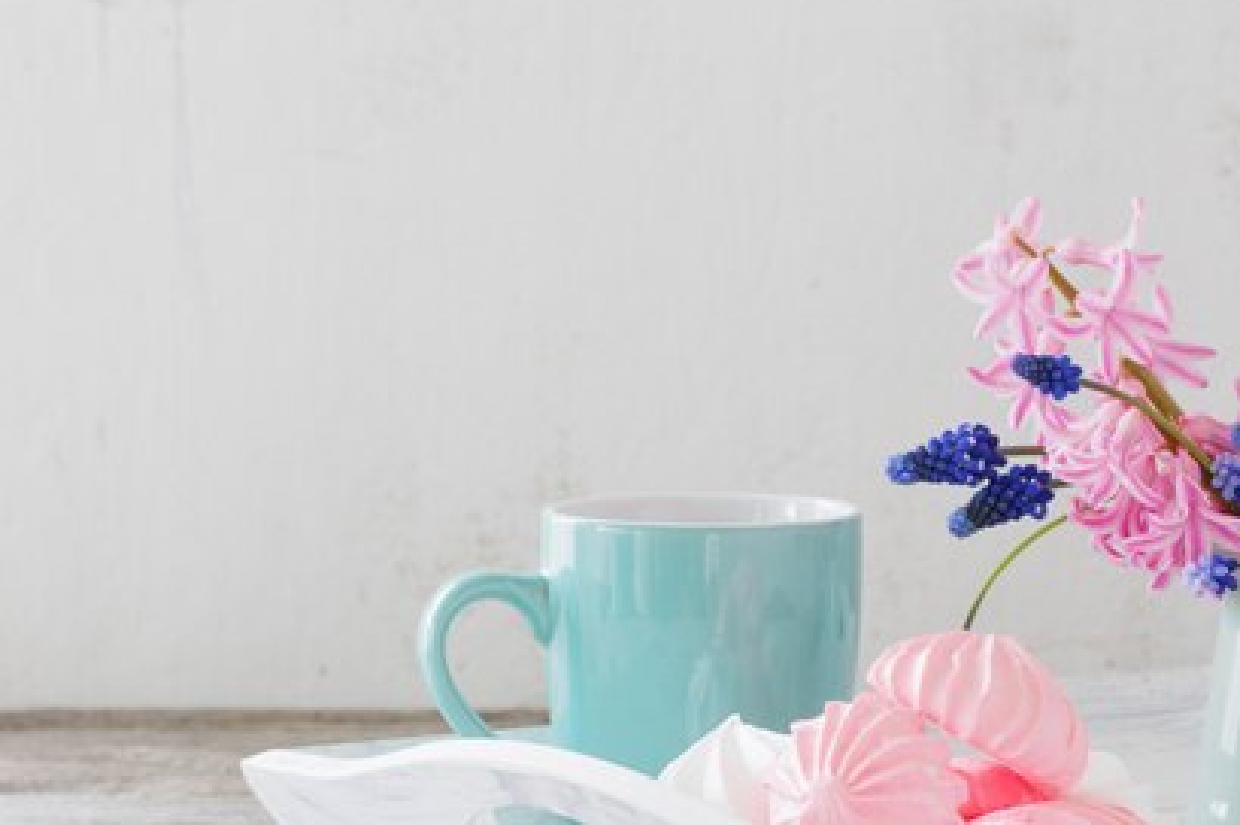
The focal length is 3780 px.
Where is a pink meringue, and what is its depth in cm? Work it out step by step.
Position in the image: (989, 702)
Endpoints: (889, 647), (1086, 759)
Size in pixels = √((1086 - 889)² + (759 - 647)²) = 227 px
Actual size ≈ 6.3 cm
Distance = focal length · actual size / size in pixels = 3780 · 6.3 / 227 = 104.9 cm
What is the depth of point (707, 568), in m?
1.13
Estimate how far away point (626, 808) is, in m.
0.99
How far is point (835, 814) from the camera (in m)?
1.00
